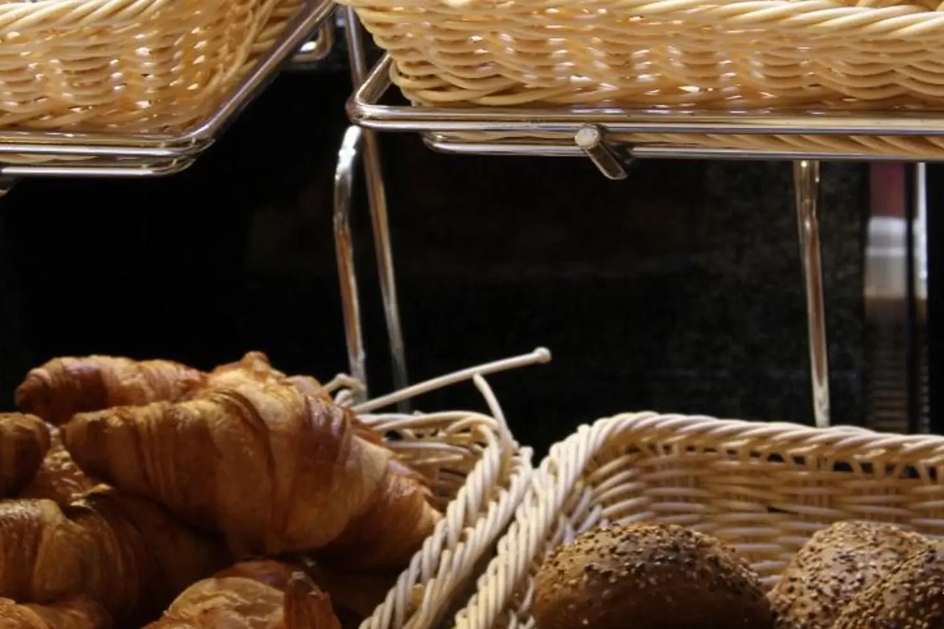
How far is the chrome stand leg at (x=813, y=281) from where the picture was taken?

45.2 in.

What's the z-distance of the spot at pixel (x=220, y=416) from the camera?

39.9 in.

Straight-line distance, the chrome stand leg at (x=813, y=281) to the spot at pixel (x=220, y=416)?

10.5 in.

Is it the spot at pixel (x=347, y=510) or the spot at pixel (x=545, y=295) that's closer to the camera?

The spot at pixel (x=347, y=510).

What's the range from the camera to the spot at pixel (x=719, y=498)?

45.5 in.

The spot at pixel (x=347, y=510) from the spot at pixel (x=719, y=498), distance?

7.6 in.

